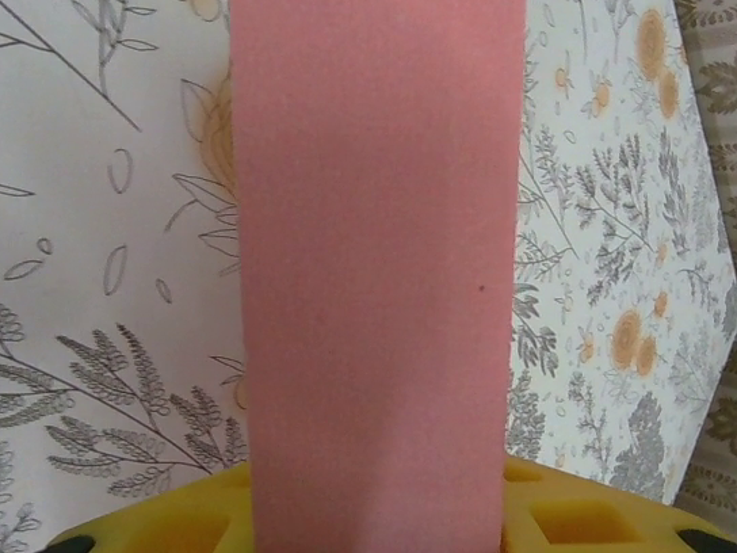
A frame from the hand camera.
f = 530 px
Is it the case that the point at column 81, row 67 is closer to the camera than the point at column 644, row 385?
yes
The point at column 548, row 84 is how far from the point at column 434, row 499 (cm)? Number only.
23.2
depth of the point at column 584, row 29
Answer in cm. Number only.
26.0
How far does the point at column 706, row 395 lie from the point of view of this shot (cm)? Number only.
47.5
